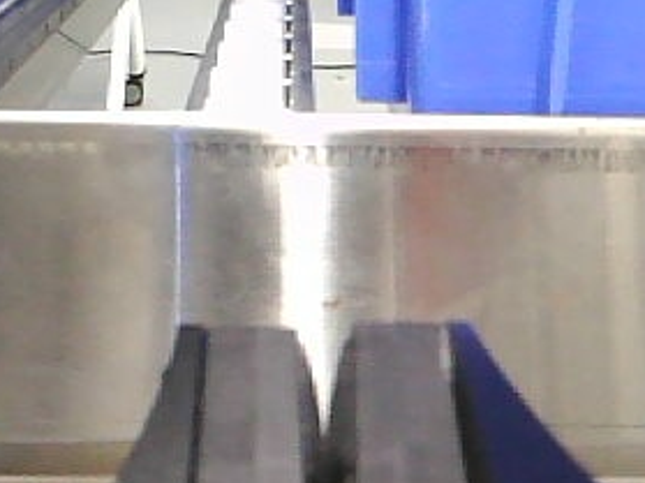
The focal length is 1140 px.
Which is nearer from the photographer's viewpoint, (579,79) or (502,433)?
(502,433)

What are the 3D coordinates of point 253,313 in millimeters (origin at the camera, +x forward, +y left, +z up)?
(237, 14, -14)

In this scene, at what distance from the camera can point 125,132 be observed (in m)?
0.22

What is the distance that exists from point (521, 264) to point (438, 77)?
4.4cm

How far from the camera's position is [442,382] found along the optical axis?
0.10 m

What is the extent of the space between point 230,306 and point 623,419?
0.278ft

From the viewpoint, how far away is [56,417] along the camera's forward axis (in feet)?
0.77

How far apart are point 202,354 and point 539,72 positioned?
142 millimetres

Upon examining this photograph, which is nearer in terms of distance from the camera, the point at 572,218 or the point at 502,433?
the point at 502,433

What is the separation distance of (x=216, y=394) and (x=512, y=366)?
0.15 metres

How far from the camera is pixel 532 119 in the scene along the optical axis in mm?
233

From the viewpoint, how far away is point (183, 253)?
0.762ft

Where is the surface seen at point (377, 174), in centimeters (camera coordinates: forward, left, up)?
(24.1, -1.2, 1.4)

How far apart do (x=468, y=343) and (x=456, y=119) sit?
12.7 centimetres

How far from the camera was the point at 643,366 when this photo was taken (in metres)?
0.24

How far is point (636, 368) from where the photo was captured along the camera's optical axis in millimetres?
242

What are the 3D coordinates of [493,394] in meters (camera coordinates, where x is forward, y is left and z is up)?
(0.102, -0.015, -0.013)

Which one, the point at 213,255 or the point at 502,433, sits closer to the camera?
the point at 502,433

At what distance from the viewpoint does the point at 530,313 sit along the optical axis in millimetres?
240

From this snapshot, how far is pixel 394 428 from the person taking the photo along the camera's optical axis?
0.10 metres

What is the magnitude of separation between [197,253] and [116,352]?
25mm
